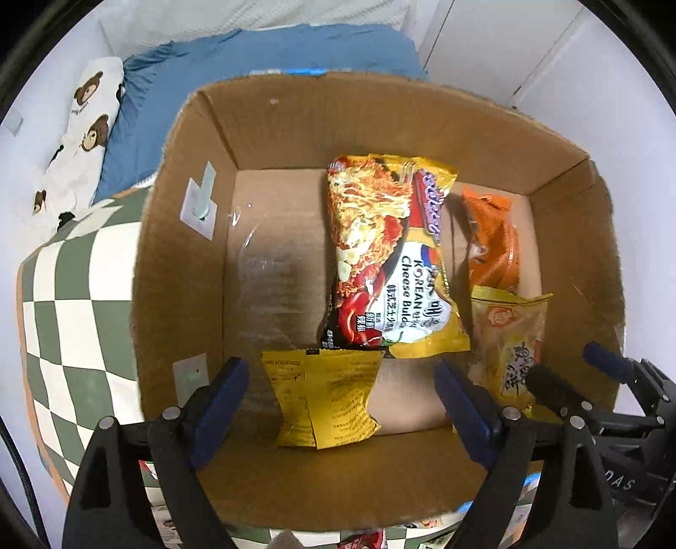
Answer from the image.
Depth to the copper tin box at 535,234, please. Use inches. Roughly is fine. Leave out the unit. Not found
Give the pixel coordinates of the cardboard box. 182,262
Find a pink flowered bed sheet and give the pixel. Not in frame
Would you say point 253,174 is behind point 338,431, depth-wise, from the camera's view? Yes
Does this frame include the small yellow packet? Yes
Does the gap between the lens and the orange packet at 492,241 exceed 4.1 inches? Yes
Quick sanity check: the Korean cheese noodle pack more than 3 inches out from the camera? Yes
